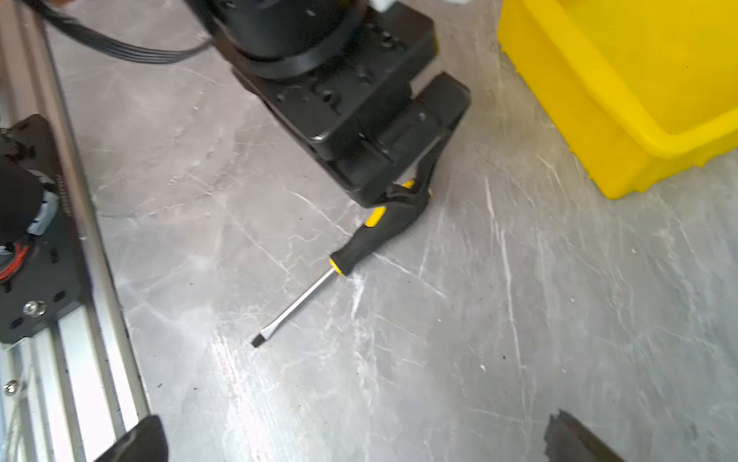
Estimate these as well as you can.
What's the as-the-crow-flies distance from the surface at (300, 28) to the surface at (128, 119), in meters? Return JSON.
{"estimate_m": 0.293}
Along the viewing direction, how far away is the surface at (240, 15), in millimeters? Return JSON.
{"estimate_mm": 133}
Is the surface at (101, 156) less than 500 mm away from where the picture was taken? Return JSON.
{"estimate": true}
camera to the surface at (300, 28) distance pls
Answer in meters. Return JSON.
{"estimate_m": 0.141}
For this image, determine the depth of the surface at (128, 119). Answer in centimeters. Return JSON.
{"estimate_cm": 35.2}
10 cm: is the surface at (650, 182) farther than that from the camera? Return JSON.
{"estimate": true}
